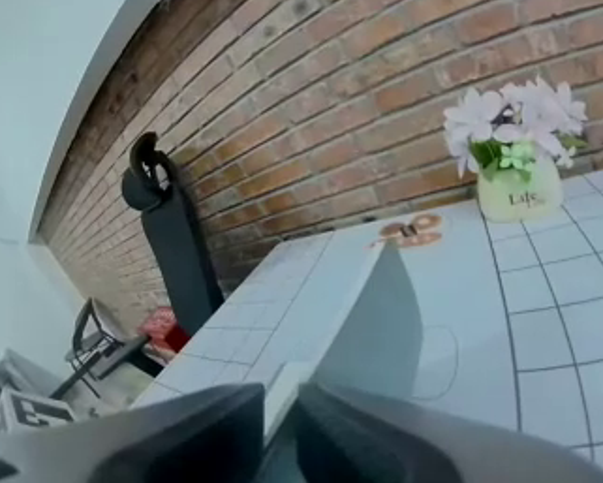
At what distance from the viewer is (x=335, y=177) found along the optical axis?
0.62 m

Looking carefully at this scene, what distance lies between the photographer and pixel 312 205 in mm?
687

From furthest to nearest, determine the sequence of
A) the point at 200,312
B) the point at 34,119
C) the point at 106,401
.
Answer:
the point at 106,401
the point at 34,119
the point at 200,312

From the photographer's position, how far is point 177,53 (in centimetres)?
60.5

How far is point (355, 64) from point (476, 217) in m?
0.35

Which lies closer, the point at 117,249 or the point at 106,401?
the point at 117,249

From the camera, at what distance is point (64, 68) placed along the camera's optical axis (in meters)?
0.60

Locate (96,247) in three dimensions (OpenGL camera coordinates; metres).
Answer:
(-1.243, -0.034, -1.470)

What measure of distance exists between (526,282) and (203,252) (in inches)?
21.62

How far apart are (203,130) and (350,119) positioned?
1.304 ft

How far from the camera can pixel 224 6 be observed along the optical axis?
501mm

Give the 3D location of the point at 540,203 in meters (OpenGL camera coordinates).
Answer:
(0.330, 0.051, -0.329)

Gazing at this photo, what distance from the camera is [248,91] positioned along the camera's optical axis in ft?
1.95

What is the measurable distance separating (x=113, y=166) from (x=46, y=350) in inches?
95.79

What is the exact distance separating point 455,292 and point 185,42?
2.533 feet

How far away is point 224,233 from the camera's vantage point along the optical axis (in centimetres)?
87.8

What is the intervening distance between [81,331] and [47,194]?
109.1cm

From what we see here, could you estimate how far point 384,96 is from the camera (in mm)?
493

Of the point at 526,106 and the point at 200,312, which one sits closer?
the point at 526,106

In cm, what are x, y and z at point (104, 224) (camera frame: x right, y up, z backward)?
(-101.1, 8.9, -125.5)

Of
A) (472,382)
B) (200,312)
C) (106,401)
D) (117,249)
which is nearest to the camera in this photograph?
(472,382)

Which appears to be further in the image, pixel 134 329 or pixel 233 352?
pixel 134 329

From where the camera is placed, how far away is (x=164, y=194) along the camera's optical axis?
620mm
